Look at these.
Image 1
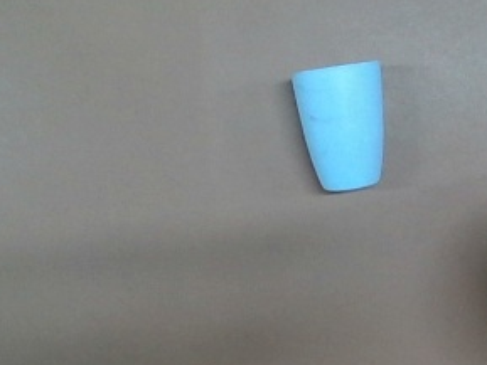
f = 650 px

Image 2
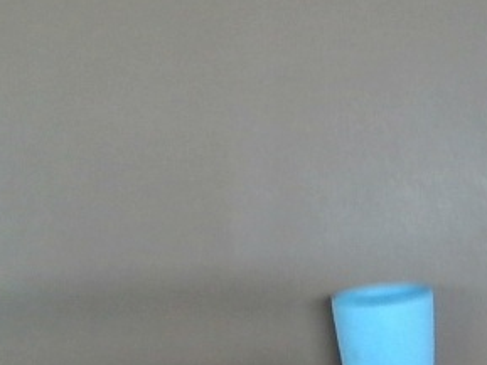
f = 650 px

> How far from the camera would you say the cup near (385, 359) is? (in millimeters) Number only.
455
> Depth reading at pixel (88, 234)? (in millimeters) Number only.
561
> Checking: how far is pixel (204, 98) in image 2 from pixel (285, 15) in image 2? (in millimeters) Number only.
94
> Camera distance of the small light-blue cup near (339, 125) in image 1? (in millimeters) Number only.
558
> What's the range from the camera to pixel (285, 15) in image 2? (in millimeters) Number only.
553
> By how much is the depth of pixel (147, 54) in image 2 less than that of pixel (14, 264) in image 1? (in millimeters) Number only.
109
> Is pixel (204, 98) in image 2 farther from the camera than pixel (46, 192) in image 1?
No
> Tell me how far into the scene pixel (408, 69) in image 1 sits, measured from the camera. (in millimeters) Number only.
608
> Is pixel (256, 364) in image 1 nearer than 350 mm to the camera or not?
No
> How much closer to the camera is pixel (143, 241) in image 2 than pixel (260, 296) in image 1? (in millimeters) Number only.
88
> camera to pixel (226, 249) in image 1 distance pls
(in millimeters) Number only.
643
